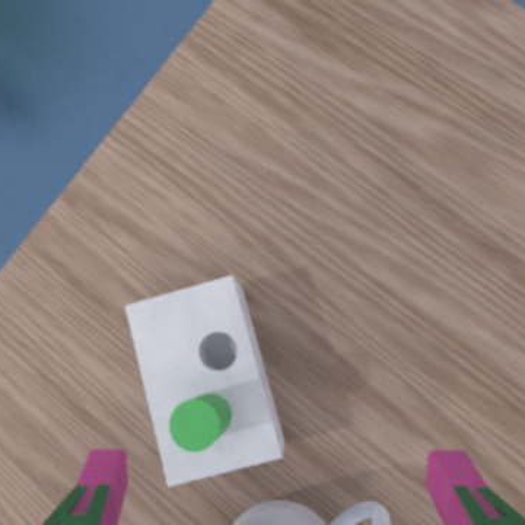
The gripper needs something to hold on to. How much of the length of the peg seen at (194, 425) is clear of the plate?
6.4 cm
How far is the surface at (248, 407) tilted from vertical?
90 deg
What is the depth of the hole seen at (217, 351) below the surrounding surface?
2.8 cm
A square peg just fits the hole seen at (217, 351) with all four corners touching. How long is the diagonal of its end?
2.6 cm
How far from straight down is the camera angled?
10 deg
